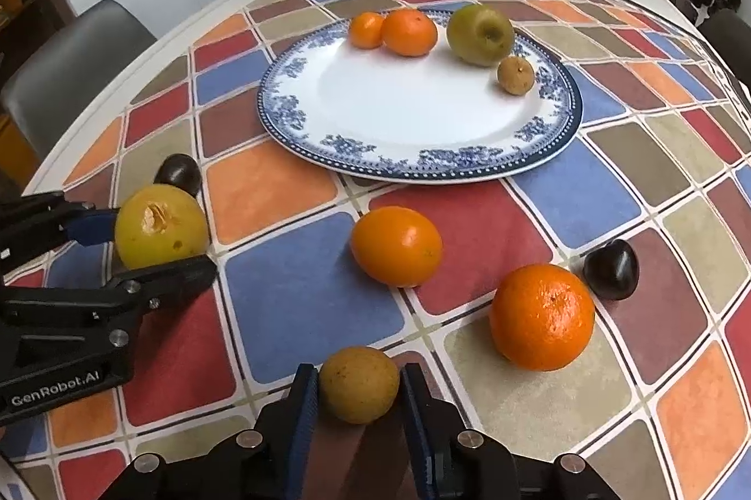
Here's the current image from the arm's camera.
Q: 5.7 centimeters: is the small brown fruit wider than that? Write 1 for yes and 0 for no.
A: 0
